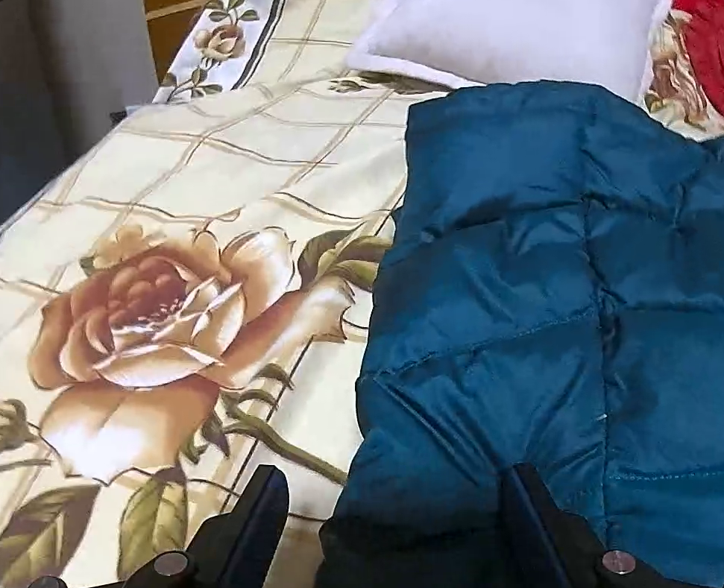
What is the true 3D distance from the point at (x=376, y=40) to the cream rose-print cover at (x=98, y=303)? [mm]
471 millimetres
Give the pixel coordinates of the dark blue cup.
dark blue cup not visible
